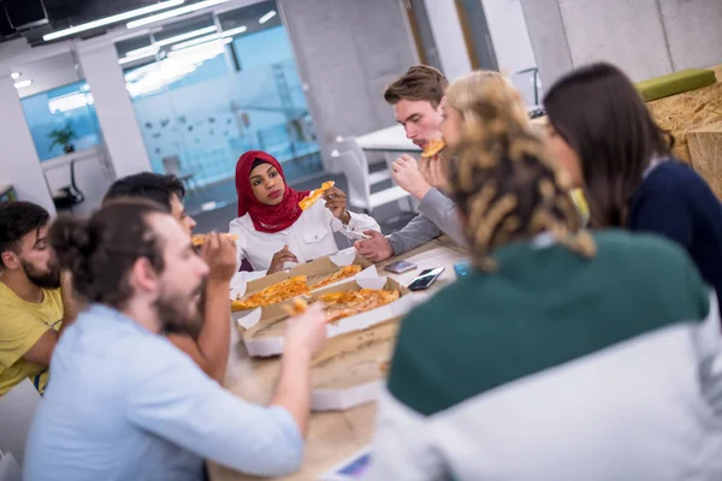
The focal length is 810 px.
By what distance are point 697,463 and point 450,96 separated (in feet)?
4.82

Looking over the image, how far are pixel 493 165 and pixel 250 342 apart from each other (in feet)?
4.56

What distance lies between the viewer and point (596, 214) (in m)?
1.70

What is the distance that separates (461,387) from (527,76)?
333 inches

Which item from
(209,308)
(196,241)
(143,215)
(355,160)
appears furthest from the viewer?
(355,160)

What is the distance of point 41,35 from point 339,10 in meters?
5.22

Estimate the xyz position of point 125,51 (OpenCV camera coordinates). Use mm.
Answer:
(-3788, -3051, 12977)

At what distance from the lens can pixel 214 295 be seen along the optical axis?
2.21 meters

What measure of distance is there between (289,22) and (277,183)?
992 centimetres

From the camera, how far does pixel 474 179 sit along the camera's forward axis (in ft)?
3.38

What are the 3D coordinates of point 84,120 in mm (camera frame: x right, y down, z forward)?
(-4484, -1944, 13086)

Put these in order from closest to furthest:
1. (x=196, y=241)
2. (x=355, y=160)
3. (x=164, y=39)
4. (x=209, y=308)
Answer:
1. (x=209, y=308)
2. (x=196, y=241)
3. (x=355, y=160)
4. (x=164, y=39)

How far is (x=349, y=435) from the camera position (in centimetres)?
158

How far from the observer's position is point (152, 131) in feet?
43.4

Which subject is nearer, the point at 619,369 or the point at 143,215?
the point at 619,369

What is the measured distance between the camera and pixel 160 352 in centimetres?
153

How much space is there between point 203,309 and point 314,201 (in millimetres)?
1602

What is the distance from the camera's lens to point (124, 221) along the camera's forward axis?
158cm

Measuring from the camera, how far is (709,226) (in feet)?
4.90

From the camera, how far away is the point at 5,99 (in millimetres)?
12289

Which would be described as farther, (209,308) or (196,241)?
(196,241)

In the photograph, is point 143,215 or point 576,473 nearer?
point 576,473

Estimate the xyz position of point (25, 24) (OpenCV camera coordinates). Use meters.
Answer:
(-3.38, -2.18, 8.13)
